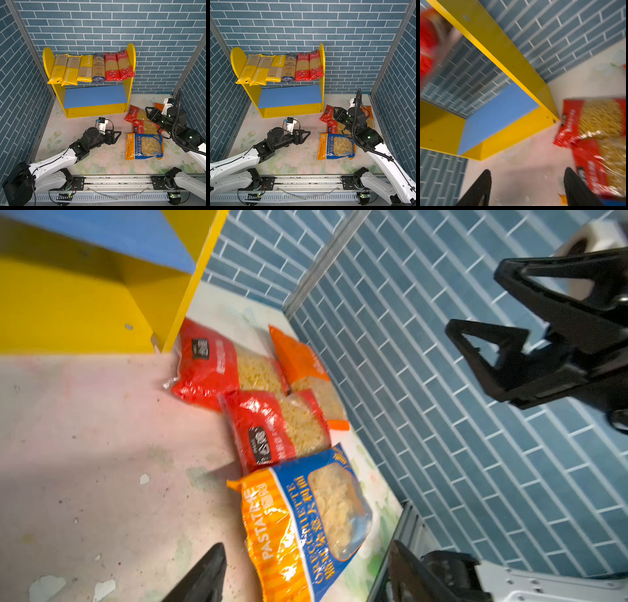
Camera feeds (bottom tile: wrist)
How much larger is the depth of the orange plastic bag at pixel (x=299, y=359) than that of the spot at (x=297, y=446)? The gap is 0.174m.
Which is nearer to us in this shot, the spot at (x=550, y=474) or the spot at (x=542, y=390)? The nearer one is the spot at (x=542, y=390).
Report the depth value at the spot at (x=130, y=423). 0.263m, roughly.
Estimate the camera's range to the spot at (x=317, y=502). It's roughly 0.305m from the lens.
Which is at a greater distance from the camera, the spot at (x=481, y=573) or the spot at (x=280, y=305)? I'd go with the spot at (x=280, y=305).
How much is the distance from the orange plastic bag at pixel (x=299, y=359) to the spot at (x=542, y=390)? About 0.433m.
